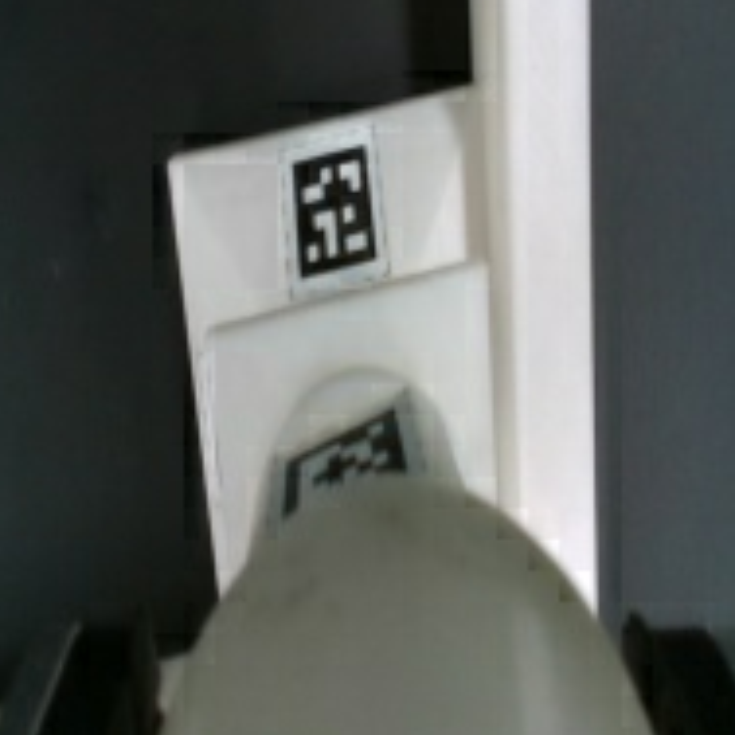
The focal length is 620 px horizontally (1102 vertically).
Q1. What depth would a depth sensor at the camera report for the point at 557,412 (centimeters)?
A1. ~16.5 cm

Q2. Guess how far the point at 267,400 is from the lens. I need it in centimeters.
A2. ~12.0 cm

Q3. which is deeper the point at 123,154 or the point at 604,557
A3. the point at 604,557

Q4. is the point at 295,271 closer than 29 cm to the camera
Yes or no?
A4. yes

Q5. How long would a straight line from the point at 604,557 to the point at 267,400 be (centimeters)?
A5. ~13.3 cm

Q6. Give me the range from the camera to the point at 506,439. I need it in centimeters.
A6. ~17.2 cm

